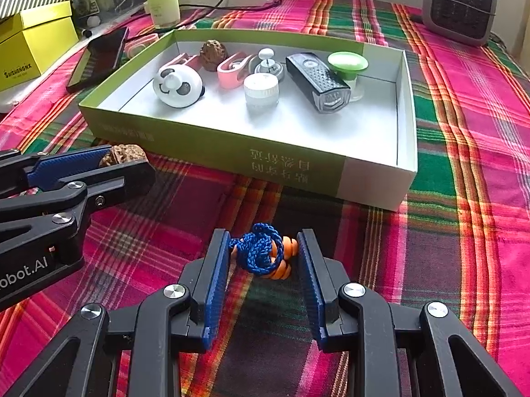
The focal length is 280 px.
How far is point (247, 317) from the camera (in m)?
0.12
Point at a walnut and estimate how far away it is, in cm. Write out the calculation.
Position in the image: (212, 52)
Opposite edges: (202, 65), (221, 43)
Span in the image = sqrt((221 - 202)**2 + (65 - 43)**2) = 29 px
Real span ~ 2.7 cm
Distance from the camera = focal length * real span / span in the image = 280 * 2.7 / 29 = 26.1 cm
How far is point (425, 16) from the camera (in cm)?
32.3
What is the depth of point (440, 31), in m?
0.32
